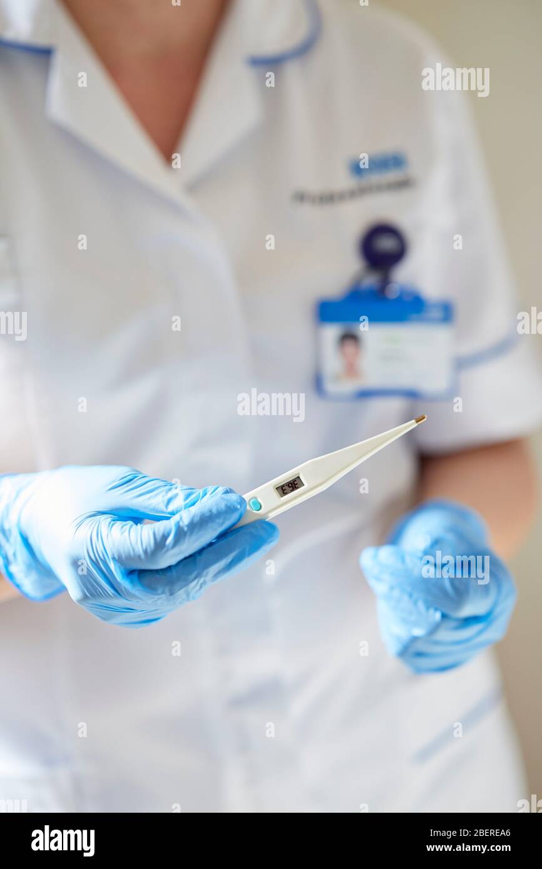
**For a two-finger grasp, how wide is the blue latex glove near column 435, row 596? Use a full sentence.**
The true width of the blue latex glove near column 435, row 596 is 10 cm.

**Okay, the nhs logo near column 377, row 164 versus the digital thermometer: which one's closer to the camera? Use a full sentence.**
Measured from the camera, the closer of the nhs logo near column 377, row 164 and the digital thermometer is the digital thermometer.

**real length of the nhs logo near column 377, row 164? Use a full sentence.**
Judging from the image, the nhs logo near column 377, row 164 is about 4 cm long.

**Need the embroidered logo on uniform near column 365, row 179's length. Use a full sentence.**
The estimate for the length of the embroidered logo on uniform near column 365, row 179 is 8 cm.

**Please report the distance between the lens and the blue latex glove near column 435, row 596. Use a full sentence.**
The blue latex glove near column 435, row 596 lies at roughly 66 cm from the camera.

